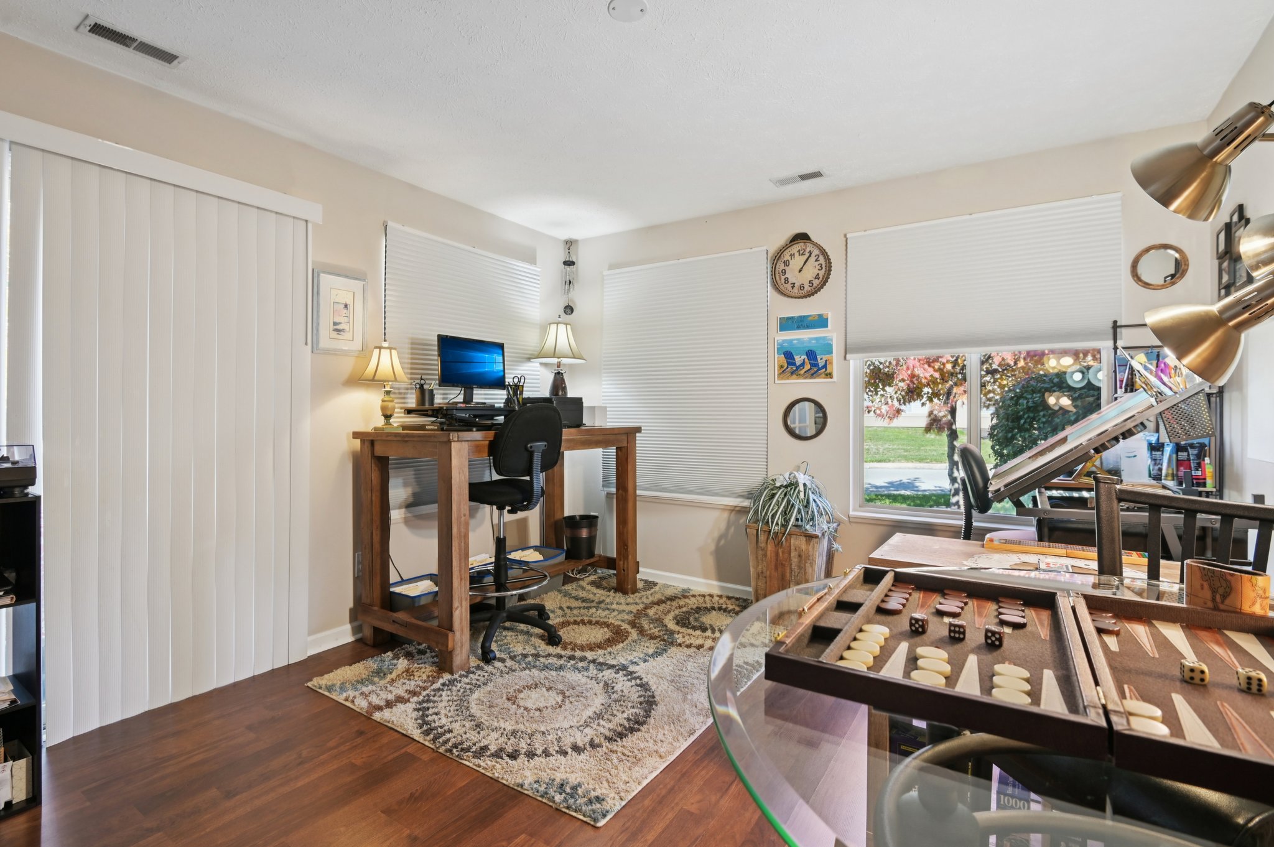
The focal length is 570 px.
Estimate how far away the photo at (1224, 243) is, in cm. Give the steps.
Endpoints: (1225, 222), (1223, 260)
True span ≈ 15.0 cm
Span in the image = sqrt((1225 - 1223)^2 + (260 - 222)^2) = 38 px
Depth = focal length * true span / span in the image = 570 * 15.0 / 38 = 225.0 cm
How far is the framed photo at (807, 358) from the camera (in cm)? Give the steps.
Endpoints: (775, 358), (833, 358)
True span ≈ 34.2 cm
Span in the image = 833 - 775 = 58 px
Depth = focal length * true span / span in the image = 570 * 34.2 / 58 = 336.1 cm
